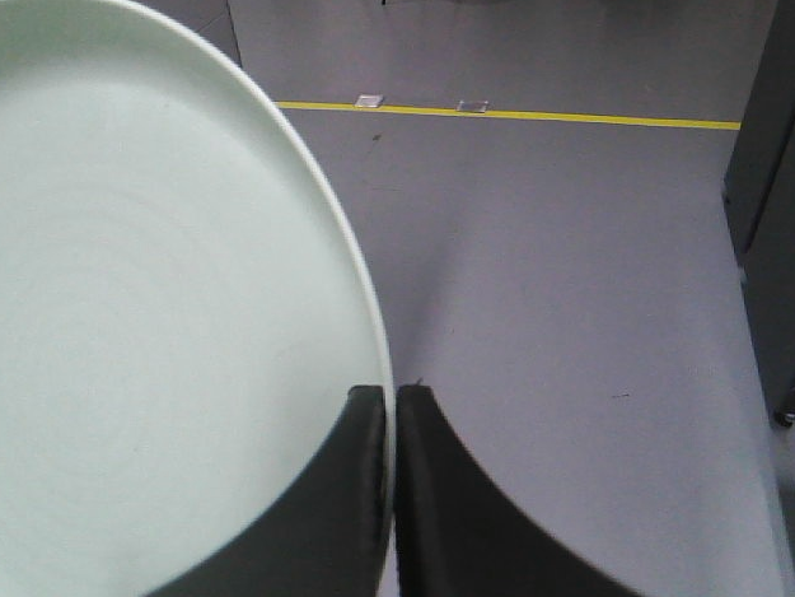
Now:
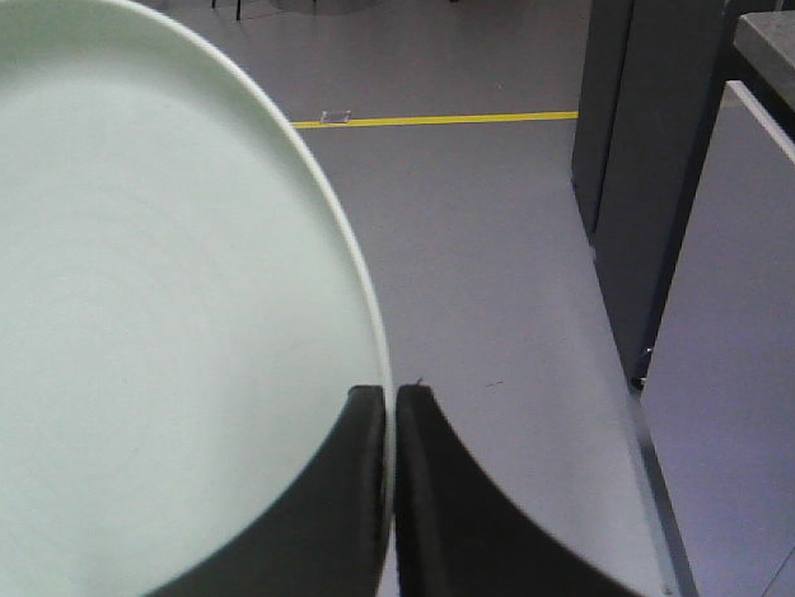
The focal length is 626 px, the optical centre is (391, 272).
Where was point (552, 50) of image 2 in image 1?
[710, 54]
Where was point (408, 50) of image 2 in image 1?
[553, 44]
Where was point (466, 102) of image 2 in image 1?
[611, 102]
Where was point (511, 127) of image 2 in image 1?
[659, 133]
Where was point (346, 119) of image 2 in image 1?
[484, 109]
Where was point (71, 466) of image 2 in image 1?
moved
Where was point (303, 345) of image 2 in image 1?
moved
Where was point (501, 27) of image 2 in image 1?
[655, 27]
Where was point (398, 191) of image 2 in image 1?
[532, 187]
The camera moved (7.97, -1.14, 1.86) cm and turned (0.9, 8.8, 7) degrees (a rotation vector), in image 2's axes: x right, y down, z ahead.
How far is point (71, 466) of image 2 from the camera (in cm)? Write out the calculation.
In image 1: it moved, so can't triangulate
Estimated depth ≈ 14.9 cm
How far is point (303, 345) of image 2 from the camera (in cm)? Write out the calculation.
In image 1: it moved, so can't triangulate
Estimated depth ≈ 14.1 cm
